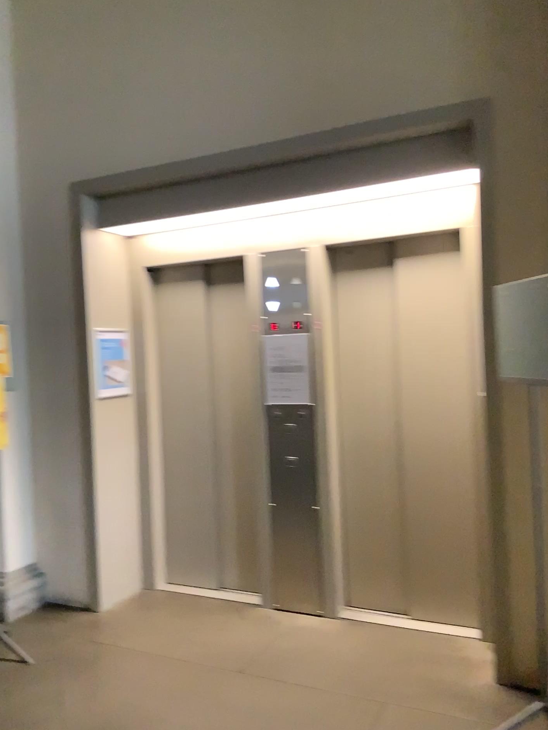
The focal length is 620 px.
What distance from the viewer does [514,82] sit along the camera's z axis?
109 inches

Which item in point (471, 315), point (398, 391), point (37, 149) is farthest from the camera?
point (37, 149)

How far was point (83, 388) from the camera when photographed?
13.0 feet

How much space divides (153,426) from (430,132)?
2.57m

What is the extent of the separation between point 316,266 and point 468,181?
37.6 inches

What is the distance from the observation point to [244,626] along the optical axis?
3572 mm

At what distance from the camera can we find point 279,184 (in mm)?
3426

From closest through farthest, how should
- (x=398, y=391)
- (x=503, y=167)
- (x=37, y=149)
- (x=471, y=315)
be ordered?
(x=503, y=167)
(x=471, y=315)
(x=398, y=391)
(x=37, y=149)

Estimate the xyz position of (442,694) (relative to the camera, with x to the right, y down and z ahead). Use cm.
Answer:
(76, 148, 281)

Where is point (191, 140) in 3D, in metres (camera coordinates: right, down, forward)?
(-0.47, -1.28, 3.53)

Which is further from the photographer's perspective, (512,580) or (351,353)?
(351,353)

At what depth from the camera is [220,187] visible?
3550 millimetres

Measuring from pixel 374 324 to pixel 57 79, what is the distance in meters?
2.55

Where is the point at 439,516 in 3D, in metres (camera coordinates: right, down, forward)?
(0.93, 0.86, 3.52)

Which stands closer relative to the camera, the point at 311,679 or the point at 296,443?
the point at 311,679

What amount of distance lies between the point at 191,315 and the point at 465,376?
6.02ft

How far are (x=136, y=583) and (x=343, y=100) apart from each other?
3.27 m

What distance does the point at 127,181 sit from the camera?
373 centimetres

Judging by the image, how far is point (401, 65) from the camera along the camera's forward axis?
3.00 metres

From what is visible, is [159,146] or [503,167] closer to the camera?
[503,167]

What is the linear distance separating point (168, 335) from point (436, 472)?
6.51 ft

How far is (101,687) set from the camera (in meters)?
2.95

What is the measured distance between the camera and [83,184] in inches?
152
